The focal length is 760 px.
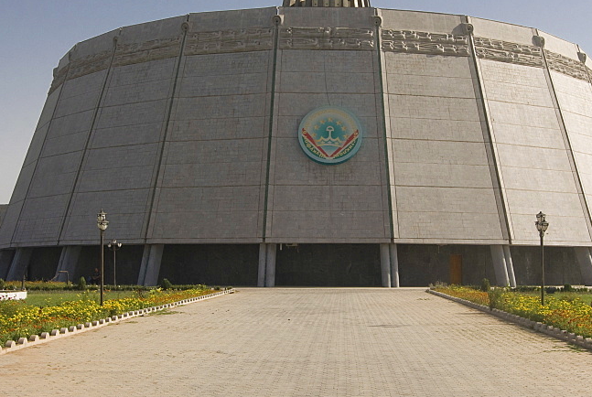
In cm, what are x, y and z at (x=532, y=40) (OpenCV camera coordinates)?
(1795, -1196, 5651)

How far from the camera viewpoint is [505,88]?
5324 centimetres

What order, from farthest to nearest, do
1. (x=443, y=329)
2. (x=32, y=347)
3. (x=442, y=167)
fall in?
(x=442, y=167), (x=443, y=329), (x=32, y=347)

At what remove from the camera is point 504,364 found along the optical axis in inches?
577

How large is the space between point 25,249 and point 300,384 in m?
49.2

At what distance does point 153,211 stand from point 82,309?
81.8 feet

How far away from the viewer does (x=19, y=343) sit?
17821 mm

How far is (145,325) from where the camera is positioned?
23242 mm

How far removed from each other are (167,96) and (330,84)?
11.3 m

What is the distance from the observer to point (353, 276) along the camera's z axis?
163 ft

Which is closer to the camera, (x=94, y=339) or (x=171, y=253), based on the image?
(x=94, y=339)

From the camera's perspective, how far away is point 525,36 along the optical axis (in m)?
56.3

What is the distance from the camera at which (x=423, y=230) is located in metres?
47.1

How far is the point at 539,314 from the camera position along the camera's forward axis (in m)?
22.1

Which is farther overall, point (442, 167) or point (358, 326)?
point (442, 167)

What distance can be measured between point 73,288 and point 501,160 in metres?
28.3

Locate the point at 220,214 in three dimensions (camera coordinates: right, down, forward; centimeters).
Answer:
(-475, 101, 4817)

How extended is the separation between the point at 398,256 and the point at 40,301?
23841 millimetres

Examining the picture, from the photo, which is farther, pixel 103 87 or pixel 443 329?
pixel 103 87

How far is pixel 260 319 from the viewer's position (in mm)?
25031

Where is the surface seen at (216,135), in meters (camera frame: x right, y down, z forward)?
(-5.28, -4.17, 50.44)

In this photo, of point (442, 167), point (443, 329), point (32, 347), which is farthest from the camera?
point (442, 167)

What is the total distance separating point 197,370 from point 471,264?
3883cm
